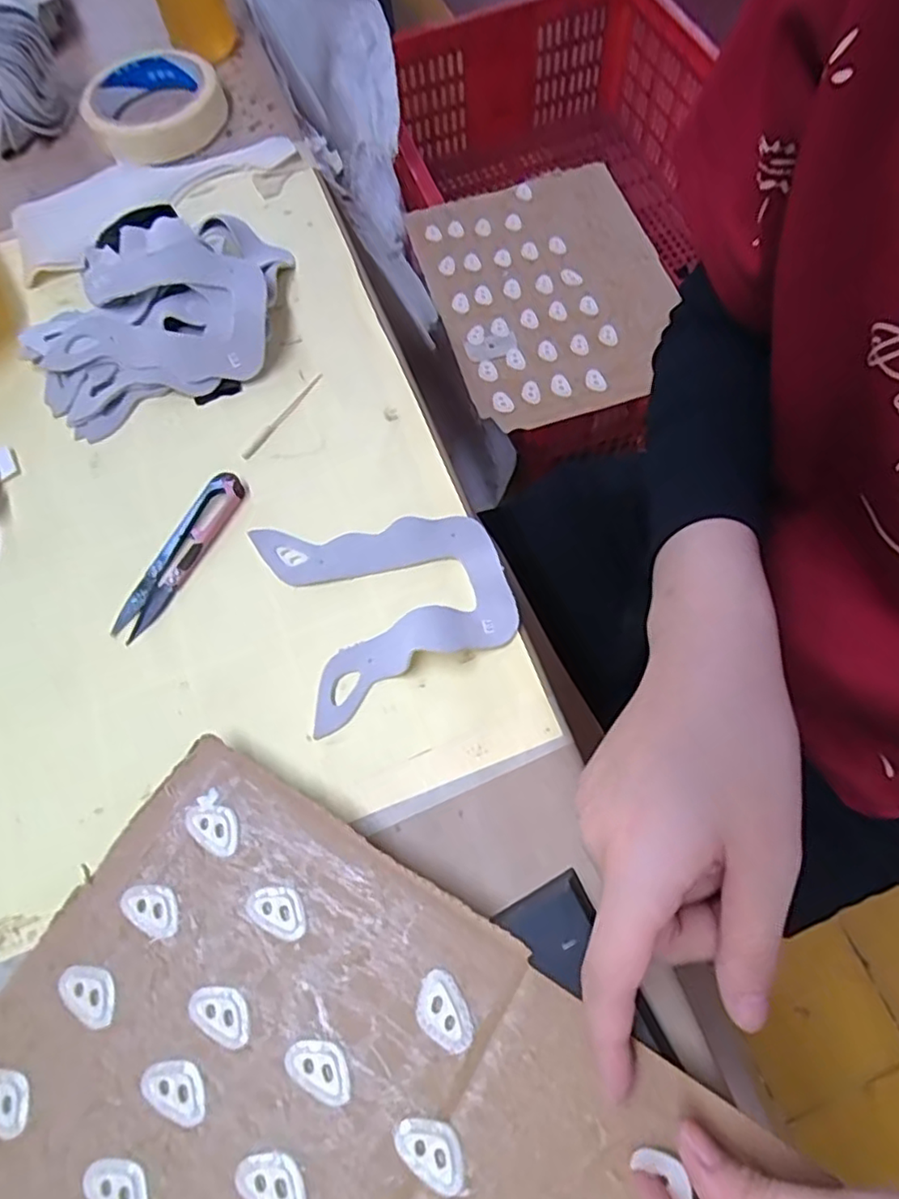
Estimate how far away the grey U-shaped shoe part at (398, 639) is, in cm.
32.0
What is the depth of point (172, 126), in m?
0.46
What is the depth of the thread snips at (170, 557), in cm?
33.0
